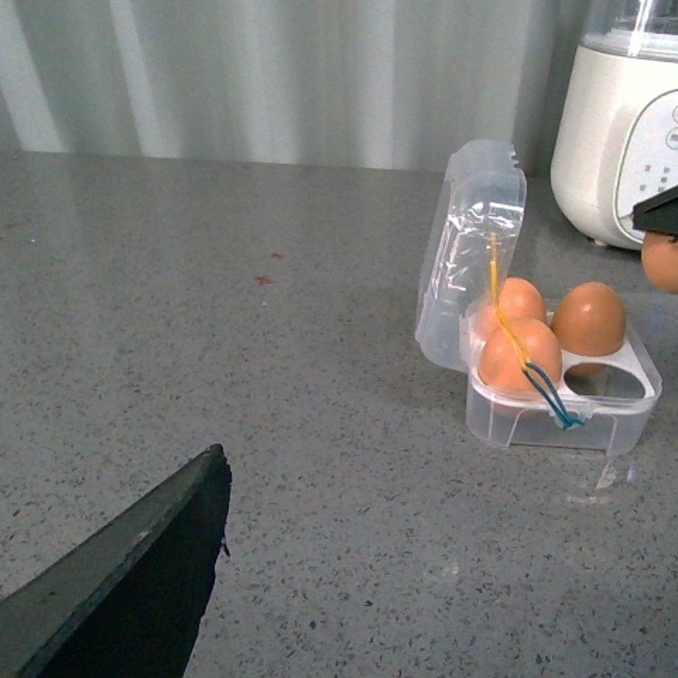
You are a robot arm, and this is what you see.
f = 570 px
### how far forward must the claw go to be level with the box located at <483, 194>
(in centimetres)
16.2 centimetres

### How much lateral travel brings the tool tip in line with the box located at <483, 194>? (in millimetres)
right by 23 millimetres

